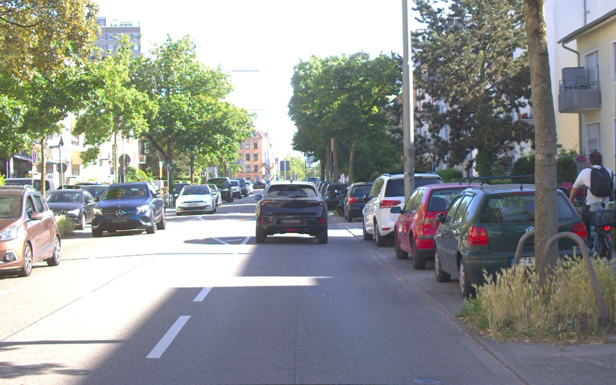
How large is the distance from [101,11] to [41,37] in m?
4.95

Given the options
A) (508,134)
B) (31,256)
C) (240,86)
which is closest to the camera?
(31,256)

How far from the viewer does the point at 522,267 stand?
43.3 ft

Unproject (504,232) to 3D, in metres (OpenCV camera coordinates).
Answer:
(2.38, 0.52, 13.22)

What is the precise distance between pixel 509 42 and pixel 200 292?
34.6 metres

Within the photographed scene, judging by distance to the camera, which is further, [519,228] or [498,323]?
[519,228]

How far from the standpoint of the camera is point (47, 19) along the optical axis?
1244 inches

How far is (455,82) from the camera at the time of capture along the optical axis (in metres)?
46.1

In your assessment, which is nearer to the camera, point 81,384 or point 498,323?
point 81,384

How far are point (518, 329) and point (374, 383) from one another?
2.70 meters

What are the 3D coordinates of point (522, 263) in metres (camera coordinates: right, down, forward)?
(2.60, 0.89, 13.21)

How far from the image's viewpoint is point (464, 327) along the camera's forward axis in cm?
1161

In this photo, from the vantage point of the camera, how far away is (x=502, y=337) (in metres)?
10.5

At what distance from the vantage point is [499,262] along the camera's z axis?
519 inches

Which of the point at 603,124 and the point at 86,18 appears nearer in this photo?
the point at 86,18

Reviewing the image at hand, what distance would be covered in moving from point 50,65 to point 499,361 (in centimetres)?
2352

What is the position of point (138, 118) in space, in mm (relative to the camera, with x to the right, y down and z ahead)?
(-8008, -3342, 52546)

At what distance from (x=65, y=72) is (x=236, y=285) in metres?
15.1

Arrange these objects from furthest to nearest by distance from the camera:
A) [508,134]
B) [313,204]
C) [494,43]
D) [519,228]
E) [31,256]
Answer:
[494,43]
[508,134]
[313,204]
[31,256]
[519,228]

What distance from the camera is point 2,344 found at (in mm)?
10386

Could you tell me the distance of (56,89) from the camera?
34.9 meters

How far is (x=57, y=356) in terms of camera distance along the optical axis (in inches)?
385

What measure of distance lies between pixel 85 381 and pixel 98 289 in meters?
7.43
